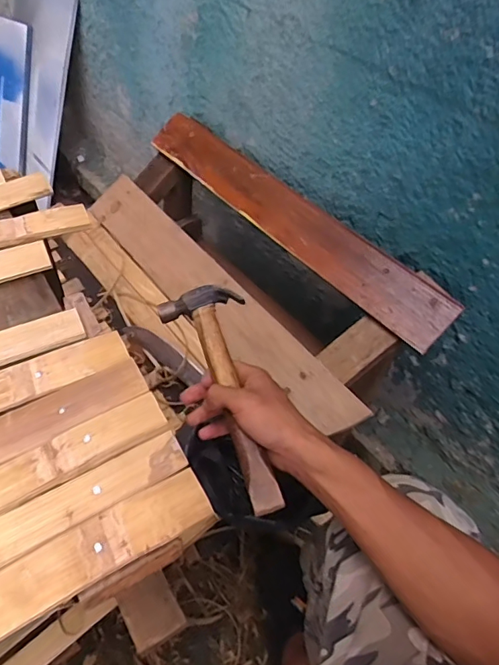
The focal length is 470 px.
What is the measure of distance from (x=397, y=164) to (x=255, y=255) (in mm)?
461

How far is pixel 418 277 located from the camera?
0.70m

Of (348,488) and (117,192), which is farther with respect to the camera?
(117,192)

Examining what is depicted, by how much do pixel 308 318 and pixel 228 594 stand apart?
560 millimetres

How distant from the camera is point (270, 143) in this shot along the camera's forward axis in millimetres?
833

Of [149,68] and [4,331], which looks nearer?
[4,331]

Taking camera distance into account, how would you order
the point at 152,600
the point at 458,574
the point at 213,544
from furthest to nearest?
the point at 213,544, the point at 152,600, the point at 458,574

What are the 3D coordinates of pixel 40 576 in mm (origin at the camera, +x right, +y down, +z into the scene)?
(-108, 125, 248)

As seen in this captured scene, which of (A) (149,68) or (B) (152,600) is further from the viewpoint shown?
(A) (149,68)

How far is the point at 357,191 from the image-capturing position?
75.5 centimetres

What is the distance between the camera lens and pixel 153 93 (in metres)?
1.03

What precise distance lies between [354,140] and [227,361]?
419 millimetres

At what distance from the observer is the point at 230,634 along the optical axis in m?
0.85

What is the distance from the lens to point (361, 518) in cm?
43.8

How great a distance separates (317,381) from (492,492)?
46.4cm

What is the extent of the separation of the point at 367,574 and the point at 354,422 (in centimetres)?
22.2

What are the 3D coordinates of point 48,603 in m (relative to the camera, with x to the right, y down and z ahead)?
(-0.102, 0.136, 0.244)

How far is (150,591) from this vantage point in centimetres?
54.9

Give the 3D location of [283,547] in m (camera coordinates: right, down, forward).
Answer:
(0.059, 0.394, 0.923)

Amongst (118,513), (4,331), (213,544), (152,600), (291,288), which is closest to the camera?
(118,513)

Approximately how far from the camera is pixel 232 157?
833 millimetres

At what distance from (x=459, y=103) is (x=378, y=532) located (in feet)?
1.57

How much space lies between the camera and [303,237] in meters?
0.76
